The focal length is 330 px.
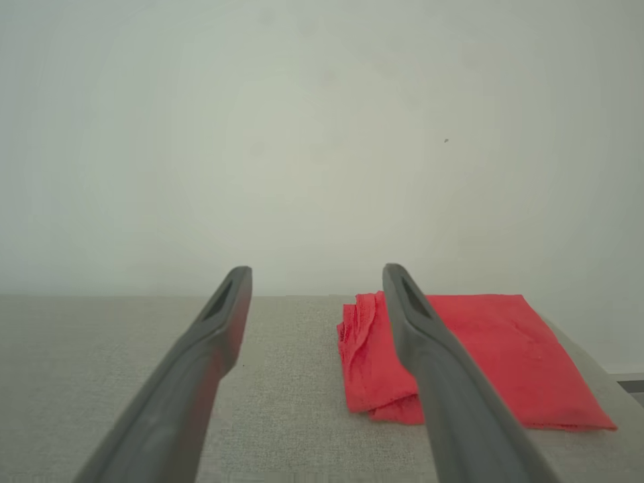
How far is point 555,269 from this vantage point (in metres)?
0.587

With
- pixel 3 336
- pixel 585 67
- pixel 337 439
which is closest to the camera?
pixel 337 439

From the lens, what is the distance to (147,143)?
0.546 m

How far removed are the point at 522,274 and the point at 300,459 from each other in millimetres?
544

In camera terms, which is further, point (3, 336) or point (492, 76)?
point (492, 76)

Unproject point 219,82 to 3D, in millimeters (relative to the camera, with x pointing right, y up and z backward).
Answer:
(-154, 238, -515)

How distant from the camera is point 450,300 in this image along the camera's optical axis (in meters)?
0.346

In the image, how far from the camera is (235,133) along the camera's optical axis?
536 millimetres

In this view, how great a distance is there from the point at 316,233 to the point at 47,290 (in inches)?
21.41

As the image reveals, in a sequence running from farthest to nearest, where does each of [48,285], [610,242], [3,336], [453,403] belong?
1. [48,285]
2. [610,242]
3. [3,336]
4. [453,403]

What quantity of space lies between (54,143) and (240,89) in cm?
32.7

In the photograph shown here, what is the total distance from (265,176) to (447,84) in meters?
0.312

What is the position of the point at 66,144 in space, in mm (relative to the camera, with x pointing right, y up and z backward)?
(-420, 159, -552)

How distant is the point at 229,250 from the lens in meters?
0.598

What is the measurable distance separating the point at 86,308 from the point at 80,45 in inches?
15.59

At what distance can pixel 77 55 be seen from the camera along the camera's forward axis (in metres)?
0.512

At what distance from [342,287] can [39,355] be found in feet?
1.431

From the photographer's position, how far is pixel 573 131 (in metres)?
0.516

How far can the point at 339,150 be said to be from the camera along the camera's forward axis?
538 millimetres

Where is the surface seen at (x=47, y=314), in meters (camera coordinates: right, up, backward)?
(-0.345, -0.091, -0.405)

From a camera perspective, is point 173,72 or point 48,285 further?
point 48,285

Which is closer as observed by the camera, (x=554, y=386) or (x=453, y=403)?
(x=453, y=403)

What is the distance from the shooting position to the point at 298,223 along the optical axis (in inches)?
22.73
